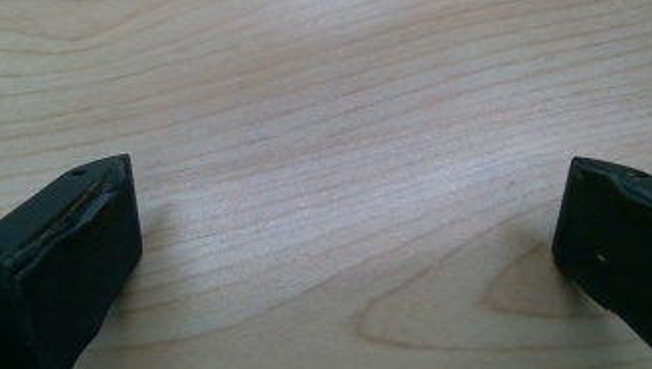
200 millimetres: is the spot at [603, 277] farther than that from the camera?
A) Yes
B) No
B) No
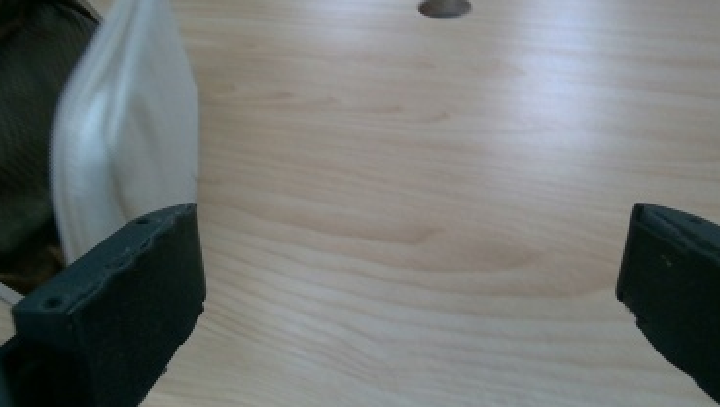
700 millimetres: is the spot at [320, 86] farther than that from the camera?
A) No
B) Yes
A) No
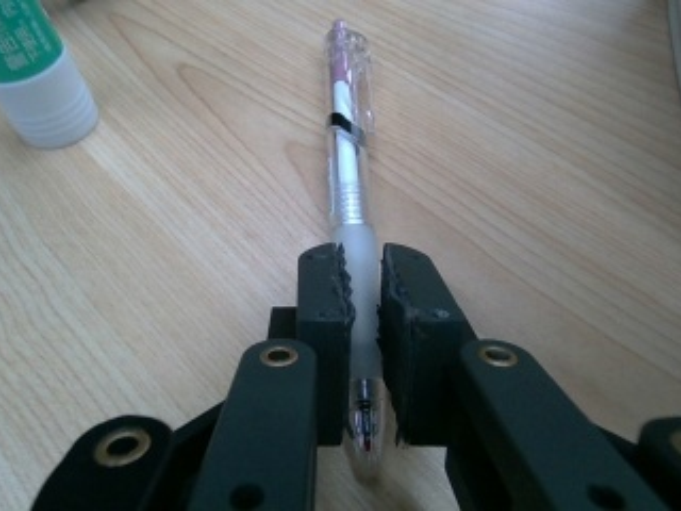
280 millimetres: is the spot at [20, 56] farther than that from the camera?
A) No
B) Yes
A) No
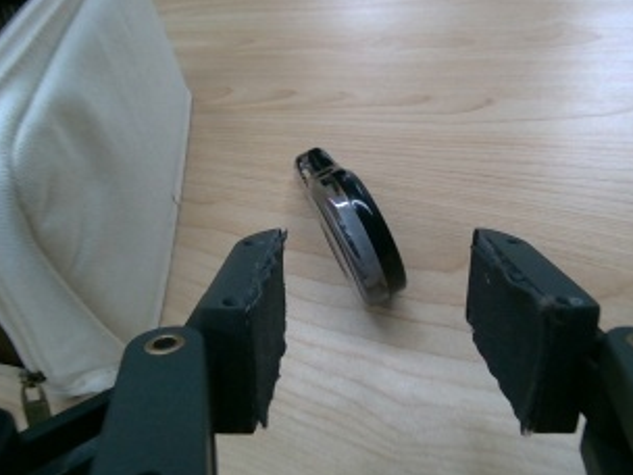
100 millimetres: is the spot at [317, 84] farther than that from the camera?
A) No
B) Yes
B) Yes
